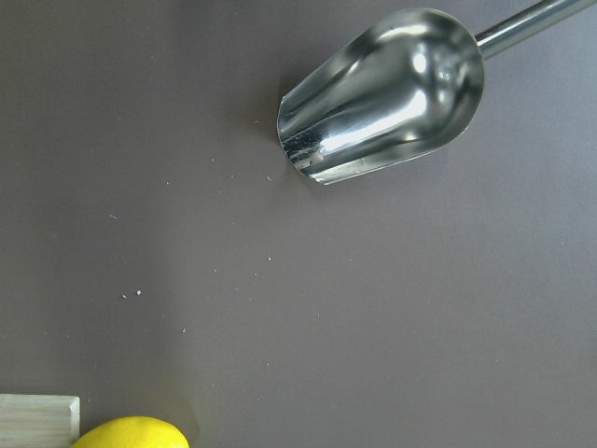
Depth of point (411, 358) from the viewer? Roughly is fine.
Maybe 0.37 metres.
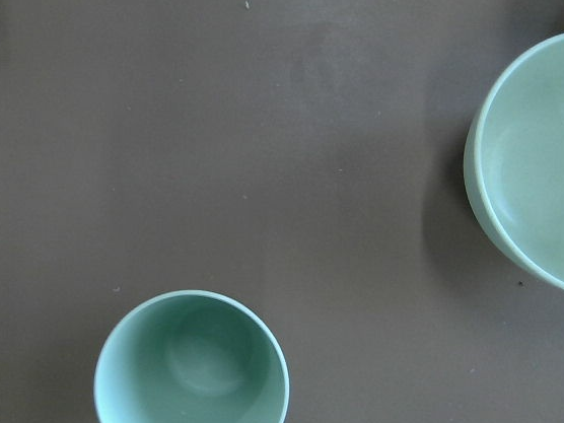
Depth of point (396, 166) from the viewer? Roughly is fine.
Maybe 0.28 metres.
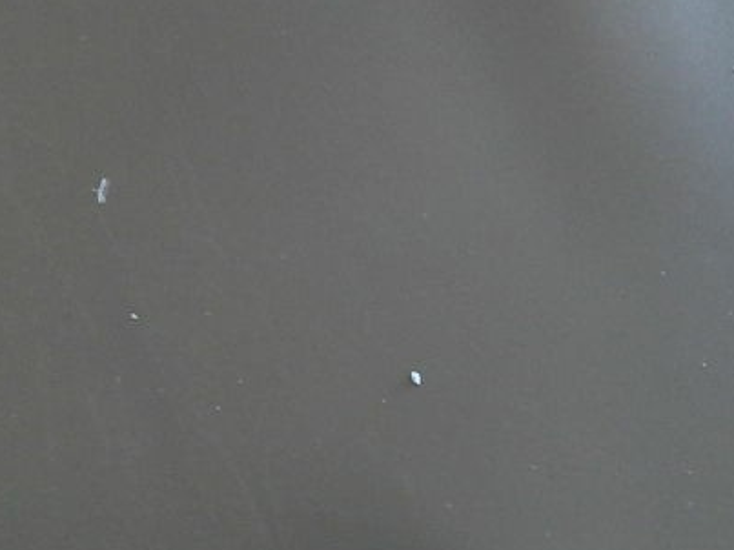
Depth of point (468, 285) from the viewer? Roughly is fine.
Maybe 0.24 metres.
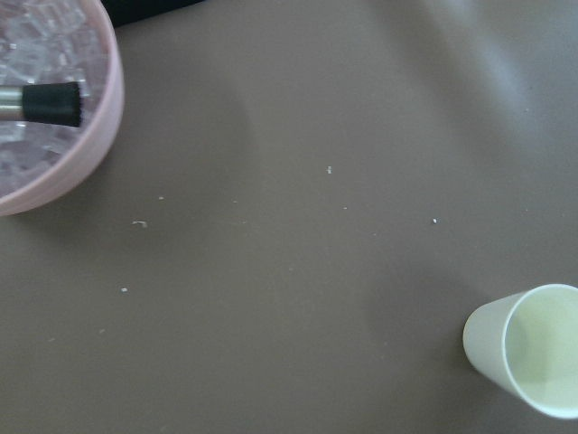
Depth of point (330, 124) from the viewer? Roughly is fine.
Maybe 0.38 metres.
